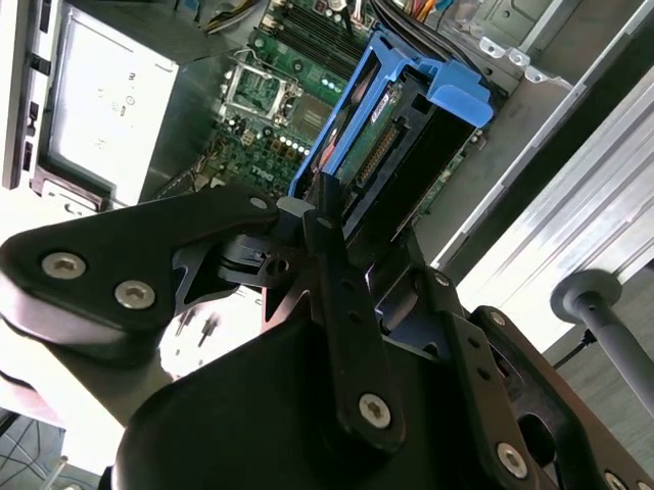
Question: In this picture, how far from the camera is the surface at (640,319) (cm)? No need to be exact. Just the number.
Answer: 153

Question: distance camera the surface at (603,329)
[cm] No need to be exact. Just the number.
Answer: 46

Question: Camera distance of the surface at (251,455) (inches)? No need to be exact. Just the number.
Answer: 2

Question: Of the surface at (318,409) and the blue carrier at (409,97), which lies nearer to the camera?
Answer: surface at (318,409)

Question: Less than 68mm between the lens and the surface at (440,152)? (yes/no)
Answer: no

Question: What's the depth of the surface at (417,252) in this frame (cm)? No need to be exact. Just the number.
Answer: 14

